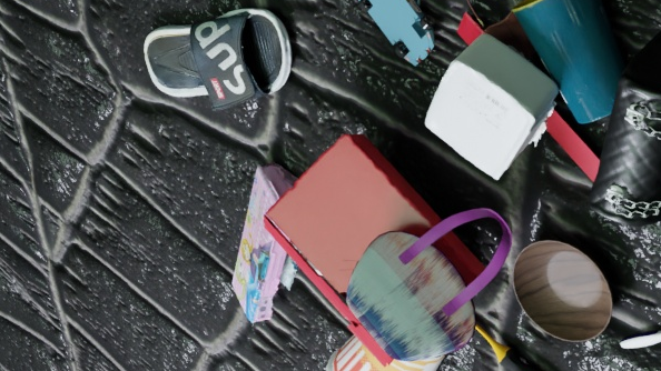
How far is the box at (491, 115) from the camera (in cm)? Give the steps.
Endpoints: (526, 58), (455, 151)
Actual span ≈ 11.0 cm
Apparent span = √((526 - 455)² + (151 - 58)²) = 117 px
Focal length ≈ 1020 px
Distance = focal length · actual span / apparent span = 1020 · 11.0 / 117 = 95.9 cm
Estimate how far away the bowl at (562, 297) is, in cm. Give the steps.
Endpoints: (562, 241), (562, 340)
Actual span ≈ 10.5 cm
Apparent span = 340 - 241 = 99 px
Distance = focal length · actual span / apparent span = 1020 · 10.5 / 99 = 108.2 cm
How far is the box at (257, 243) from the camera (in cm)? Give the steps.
Endpoints: (284, 168), (251, 322)
Actual span ≈ 20.7 cm
Apparent span = √((284 - 251)² + (322 - 168)²) = 157 px
Distance = focal length · actual span / apparent span = 1020 · 20.7 / 157 = 134.5 cm
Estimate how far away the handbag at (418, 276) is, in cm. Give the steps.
Endpoints: (351, 273), (498, 273)
Actual span ≈ 14.7 cm
Apparent span = 498 - 351 = 147 px
Distance = focal length · actual span / apparent span = 1020 · 14.7 / 147 = 102.0 cm
